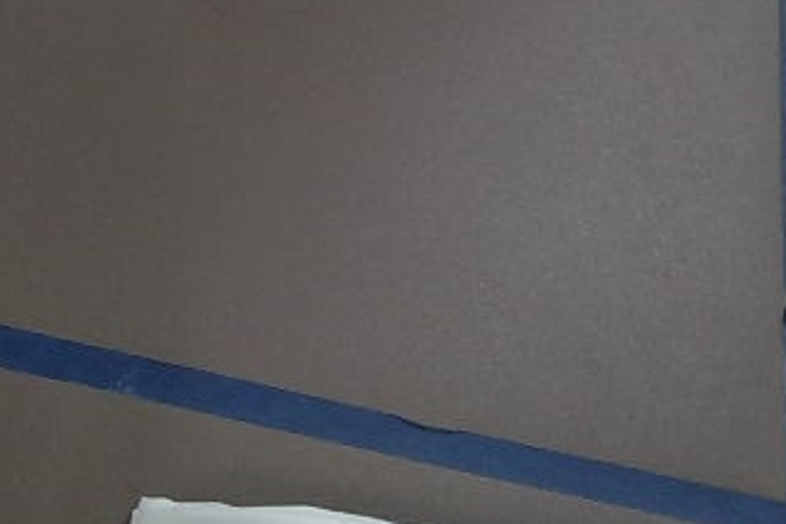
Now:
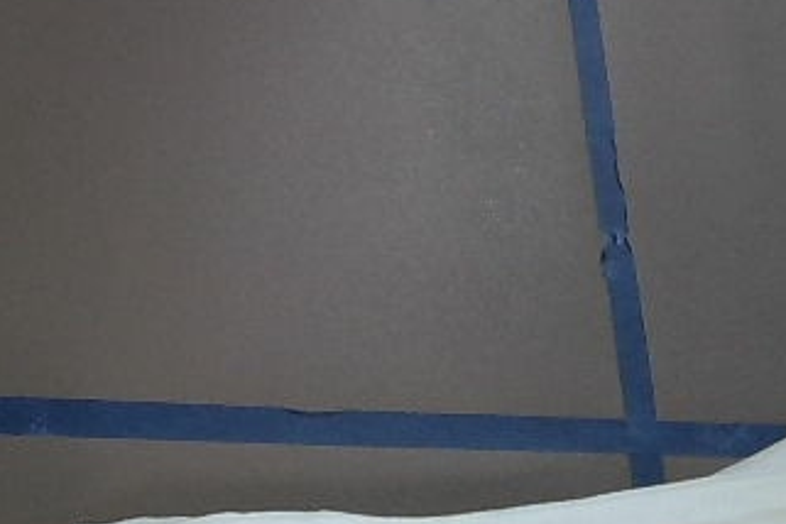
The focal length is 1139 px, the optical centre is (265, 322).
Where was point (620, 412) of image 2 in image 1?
[783, 494]
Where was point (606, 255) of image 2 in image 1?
out of view
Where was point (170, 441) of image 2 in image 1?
[263, 427]
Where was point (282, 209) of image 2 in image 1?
[429, 204]
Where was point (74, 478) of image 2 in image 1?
[152, 446]
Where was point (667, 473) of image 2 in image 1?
out of view
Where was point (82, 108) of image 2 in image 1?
[231, 67]
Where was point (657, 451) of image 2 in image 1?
out of view
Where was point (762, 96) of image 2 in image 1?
out of view
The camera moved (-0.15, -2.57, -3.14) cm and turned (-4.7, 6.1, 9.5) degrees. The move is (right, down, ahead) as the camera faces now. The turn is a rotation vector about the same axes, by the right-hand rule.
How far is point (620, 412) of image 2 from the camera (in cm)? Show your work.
In image 1: (783, 494)
Lens distortion: small
With the camera's turn undone = (783, 494) rotated by (4.7, -6.1, -9.5) degrees = (653, 321)
Parallax in y = 321 - 412 = -91 px
Pixels from centre = 321 - 322 = -1 px
Depth = (focal length * move down - pixels from centre * move ahead) / parallax = (1139 * (-2.57) - (-1) * (-3.14)) / (-91) = (-2927.23 - 3.14) / (-91) = -2930.37 / (-91) = 32.2 cm
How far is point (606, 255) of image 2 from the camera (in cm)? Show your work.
In image 1: out of view, so can't triangulate
Depth ≈ 33.4 cm
